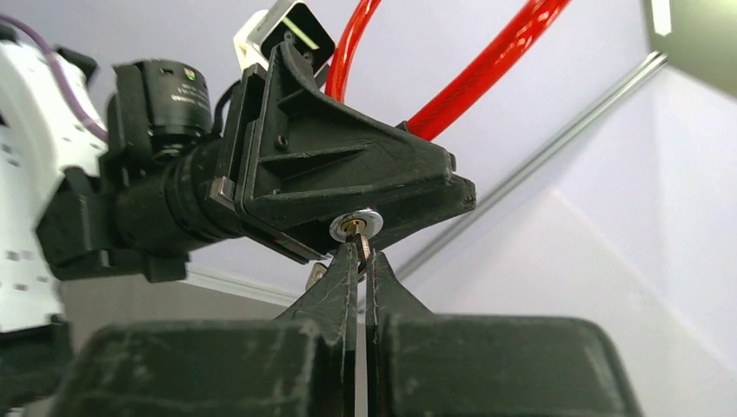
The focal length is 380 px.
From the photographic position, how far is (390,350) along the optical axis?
0.116 feet

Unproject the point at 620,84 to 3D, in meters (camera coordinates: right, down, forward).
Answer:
(0.565, -0.282, 0.839)

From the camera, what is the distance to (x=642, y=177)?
768 millimetres

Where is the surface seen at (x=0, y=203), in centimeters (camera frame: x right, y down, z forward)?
(-33.1, -0.5, 33.3)

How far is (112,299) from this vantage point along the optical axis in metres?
0.565

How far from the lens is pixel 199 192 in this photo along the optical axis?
0.198 m

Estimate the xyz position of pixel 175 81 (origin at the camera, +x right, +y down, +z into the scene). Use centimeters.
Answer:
(-12.3, -8.1, 23.5)

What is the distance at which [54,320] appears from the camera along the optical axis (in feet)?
1.151

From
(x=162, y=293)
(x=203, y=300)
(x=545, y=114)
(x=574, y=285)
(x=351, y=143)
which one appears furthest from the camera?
(x=545, y=114)

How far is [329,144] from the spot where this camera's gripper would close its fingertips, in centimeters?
5.0

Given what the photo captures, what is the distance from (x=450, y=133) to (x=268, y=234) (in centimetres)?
65.0

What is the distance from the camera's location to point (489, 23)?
0.624 m

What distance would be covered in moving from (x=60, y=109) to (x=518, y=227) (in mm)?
858

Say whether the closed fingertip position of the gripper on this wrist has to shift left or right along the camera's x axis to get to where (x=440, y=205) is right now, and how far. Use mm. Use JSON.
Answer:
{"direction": "right", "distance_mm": 33}

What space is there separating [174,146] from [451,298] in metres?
0.825

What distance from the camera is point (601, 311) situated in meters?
0.731

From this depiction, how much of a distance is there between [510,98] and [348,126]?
0.692 meters

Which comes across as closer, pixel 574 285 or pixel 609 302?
pixel 609 302

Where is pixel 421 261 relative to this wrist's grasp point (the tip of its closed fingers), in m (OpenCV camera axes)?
(0.143, 0.125, 0.876)

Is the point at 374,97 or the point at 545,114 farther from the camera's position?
the point at 545,114

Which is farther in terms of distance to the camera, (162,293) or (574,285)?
(574,285)

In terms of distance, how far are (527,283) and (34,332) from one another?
32.57 inches

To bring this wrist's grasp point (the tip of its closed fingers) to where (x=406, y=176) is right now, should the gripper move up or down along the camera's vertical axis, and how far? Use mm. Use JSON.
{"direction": "up", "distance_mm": 29}

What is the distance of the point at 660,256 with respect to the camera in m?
0.702

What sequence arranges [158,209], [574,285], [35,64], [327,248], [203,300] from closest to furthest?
1. [327,248]
2. [158,209]
3. [35,64]
4. [203,300]
5. [574,285]

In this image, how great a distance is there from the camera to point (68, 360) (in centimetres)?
34.9

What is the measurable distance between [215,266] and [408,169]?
2.459 ft
